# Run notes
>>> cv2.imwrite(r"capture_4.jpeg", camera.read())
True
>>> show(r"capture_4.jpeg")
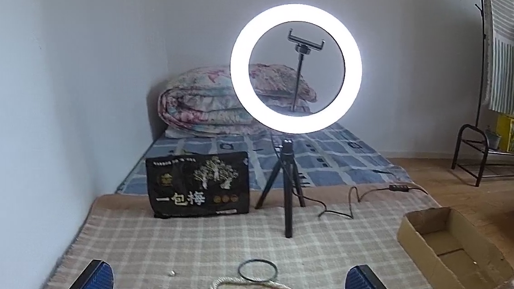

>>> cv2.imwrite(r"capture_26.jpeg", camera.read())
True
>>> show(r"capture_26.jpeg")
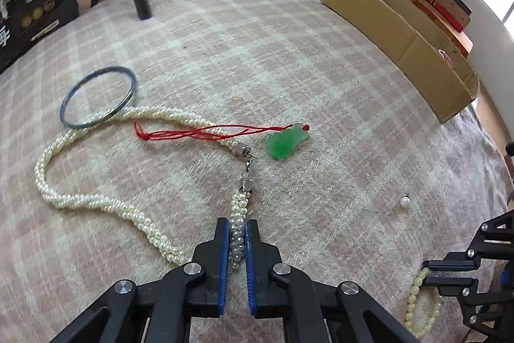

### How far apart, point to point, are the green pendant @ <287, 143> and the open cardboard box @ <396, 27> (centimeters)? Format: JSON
{"result_cm": 22.1}

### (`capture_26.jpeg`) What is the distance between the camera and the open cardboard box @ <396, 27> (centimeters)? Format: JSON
{"result_cm": 17.1}

